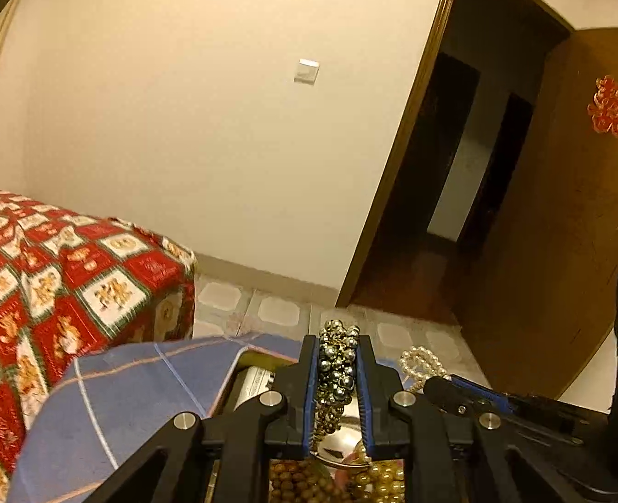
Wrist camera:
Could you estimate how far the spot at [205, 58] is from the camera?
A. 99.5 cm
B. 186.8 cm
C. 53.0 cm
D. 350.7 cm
A.
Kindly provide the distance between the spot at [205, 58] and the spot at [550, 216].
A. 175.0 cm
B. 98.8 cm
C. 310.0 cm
A.
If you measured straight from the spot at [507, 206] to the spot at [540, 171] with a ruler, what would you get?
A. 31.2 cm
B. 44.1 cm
A.
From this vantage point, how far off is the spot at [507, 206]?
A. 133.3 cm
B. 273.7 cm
A.
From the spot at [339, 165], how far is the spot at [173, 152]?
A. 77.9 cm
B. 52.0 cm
A.
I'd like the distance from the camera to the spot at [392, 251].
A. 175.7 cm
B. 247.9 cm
B.
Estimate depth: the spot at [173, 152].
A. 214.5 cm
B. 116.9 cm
B.
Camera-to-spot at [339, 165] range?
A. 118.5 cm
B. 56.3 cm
A.
